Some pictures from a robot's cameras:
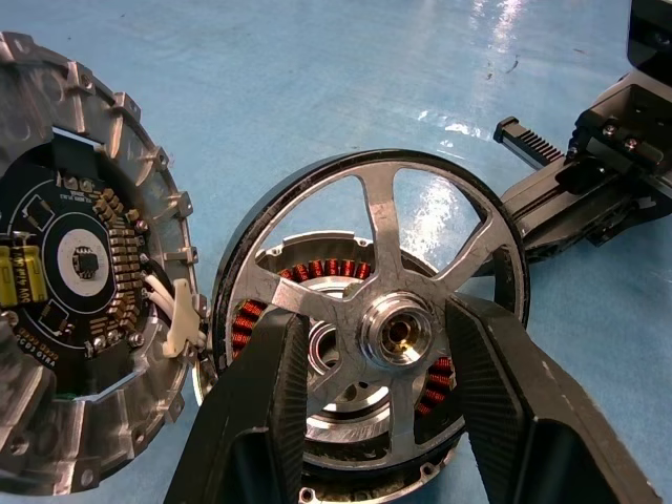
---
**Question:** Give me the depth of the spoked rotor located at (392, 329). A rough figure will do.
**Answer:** The spoked rotor located at (392, 329) sits about 97 mm away.

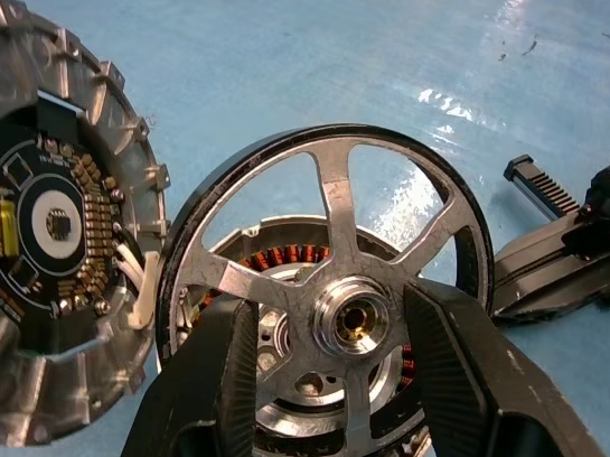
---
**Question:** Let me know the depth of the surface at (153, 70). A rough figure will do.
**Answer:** Looks like 268 mm.

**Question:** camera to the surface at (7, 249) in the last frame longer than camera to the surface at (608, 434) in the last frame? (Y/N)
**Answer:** N

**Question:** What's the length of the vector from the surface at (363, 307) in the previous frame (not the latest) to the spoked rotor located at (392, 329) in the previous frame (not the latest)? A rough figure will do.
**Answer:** 9 mm

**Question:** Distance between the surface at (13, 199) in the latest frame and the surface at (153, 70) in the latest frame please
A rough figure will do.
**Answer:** It comes to 204 mm.

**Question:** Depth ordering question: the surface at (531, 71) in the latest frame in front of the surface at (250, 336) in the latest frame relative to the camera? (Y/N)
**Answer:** N

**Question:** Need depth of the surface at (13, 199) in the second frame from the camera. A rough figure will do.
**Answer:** Close to 88 mm.

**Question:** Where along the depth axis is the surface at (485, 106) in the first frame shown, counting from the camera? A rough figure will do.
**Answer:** The depth is 274 mm.

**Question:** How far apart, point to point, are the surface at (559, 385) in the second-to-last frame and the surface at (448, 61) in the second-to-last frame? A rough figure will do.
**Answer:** I'd say 297 mm.

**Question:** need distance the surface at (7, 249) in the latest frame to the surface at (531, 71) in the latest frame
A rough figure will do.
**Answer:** approx 327 mm

